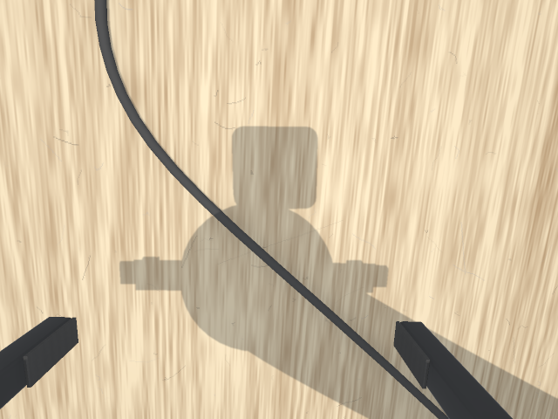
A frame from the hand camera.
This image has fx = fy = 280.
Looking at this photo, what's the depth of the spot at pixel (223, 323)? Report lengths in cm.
17.1 centimetres
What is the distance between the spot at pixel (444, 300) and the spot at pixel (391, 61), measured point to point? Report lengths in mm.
144 millimetres
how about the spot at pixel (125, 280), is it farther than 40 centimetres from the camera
no
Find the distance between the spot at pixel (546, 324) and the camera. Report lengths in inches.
7.1 inches
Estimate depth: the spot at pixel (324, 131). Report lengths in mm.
154 millimetres
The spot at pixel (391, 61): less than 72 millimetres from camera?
no
